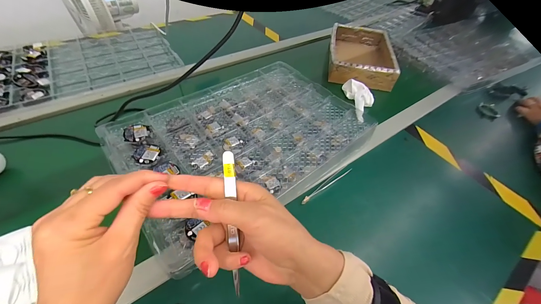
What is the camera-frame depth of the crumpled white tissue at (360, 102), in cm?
57.8
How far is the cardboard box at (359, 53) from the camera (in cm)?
70.7
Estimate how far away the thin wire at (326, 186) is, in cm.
42.5
